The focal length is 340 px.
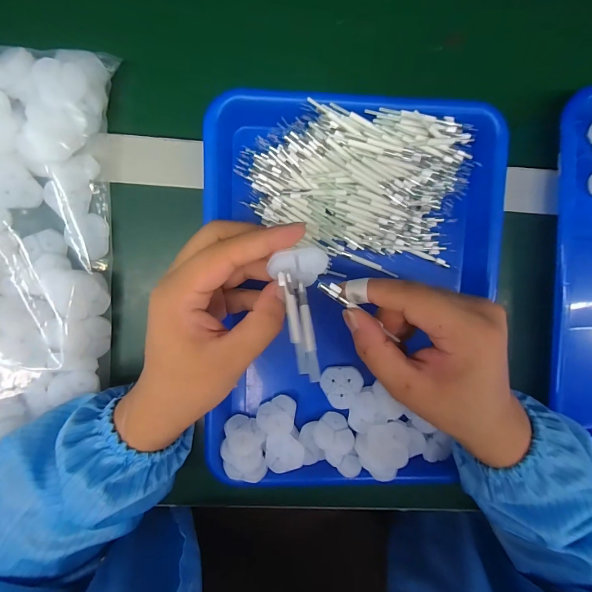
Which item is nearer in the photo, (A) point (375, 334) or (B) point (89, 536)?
(A) point (375, 334)

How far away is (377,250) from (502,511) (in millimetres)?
224

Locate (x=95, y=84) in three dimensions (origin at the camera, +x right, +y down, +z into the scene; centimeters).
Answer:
(-15.9, -16.8, 26.9)

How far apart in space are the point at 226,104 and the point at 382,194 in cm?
14.2

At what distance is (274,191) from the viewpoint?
0.28 m

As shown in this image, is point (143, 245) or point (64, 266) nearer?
point (64, 266)

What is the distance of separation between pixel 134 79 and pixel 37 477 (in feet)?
2.34

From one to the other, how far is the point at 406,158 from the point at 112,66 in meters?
0.25

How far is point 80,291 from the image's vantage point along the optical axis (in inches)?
10.81

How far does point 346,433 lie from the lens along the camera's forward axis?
11.92 inches

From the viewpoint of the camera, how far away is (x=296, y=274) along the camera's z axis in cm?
21.7

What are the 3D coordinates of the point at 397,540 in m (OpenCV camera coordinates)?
(0.095, 0.228, 0.315)

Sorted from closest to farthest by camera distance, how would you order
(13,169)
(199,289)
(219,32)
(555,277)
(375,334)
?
1. (199,289)
2. (375,334)
3. (13,169)
4. (555,277)
5. (219,32)

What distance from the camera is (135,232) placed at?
0.31 m

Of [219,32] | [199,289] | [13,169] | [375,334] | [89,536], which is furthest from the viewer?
[219,32]

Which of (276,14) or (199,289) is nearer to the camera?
(199,289)

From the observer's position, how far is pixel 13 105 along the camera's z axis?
266 millimetres

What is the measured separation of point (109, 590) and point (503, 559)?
0.33 metres

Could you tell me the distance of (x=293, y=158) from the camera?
266 millimetres

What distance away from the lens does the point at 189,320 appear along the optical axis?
0.19 meters

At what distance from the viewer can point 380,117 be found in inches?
10.71

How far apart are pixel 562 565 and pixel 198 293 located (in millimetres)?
331

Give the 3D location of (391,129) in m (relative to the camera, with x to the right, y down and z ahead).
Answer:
(0.077, -0.134, 0.273)
